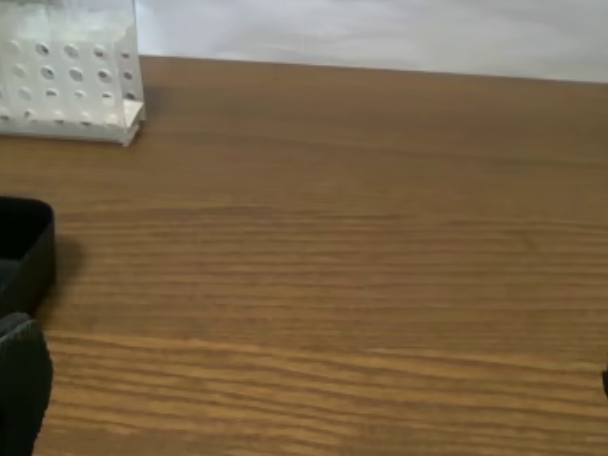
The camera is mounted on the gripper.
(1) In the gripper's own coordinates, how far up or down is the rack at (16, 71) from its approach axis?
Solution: 6.4 centimeters down
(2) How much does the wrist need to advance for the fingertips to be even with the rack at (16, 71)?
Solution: 34.5 centimeters
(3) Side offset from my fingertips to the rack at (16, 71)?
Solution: 24.2 centimeters to the left
